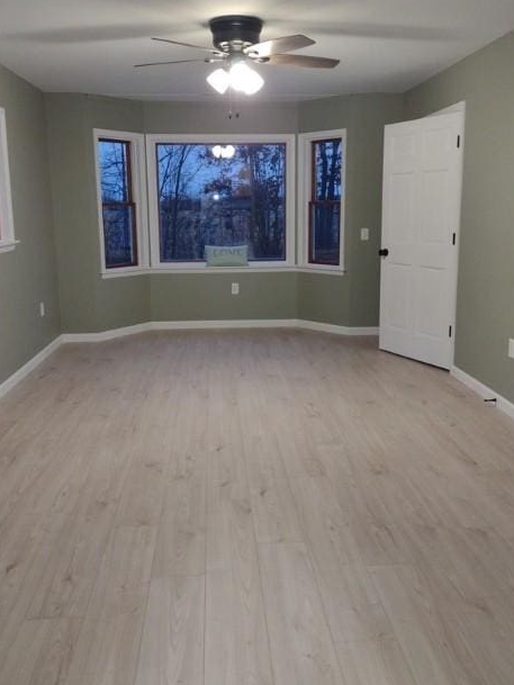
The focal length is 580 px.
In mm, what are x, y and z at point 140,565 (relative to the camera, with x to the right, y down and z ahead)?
(-484, 918, 2450)

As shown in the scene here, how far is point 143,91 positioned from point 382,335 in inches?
134

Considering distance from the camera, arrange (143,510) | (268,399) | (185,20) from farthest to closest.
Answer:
(268,399) > (185,20) > (143,510)

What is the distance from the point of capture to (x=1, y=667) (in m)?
1.93

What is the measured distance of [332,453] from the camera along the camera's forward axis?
3500 mm

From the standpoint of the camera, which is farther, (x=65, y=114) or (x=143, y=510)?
(x=65, y=114)

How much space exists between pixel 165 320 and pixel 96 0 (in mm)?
4052

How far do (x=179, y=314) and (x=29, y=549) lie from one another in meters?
4.38

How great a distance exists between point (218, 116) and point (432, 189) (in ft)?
8.84

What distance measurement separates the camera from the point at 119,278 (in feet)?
20.8

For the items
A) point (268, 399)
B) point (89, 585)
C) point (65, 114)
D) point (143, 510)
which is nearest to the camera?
point (89, 585)

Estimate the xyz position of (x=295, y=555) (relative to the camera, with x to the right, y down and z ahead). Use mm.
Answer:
(162, 897, 2503)

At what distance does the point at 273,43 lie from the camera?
326cm

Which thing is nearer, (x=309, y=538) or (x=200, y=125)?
(x=309, y=538)

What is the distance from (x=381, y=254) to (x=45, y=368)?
11.0 feet

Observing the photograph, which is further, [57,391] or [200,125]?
[200,125]

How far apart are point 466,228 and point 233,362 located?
2357 millimetres

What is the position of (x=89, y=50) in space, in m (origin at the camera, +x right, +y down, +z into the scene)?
(-1.21, -2.11, 4.06)

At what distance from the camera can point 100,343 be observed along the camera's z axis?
6126 millimetres

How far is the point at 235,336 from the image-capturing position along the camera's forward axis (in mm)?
6415

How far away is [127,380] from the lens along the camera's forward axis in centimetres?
493

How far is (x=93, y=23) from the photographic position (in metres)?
3.44

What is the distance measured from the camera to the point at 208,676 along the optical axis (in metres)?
1.88
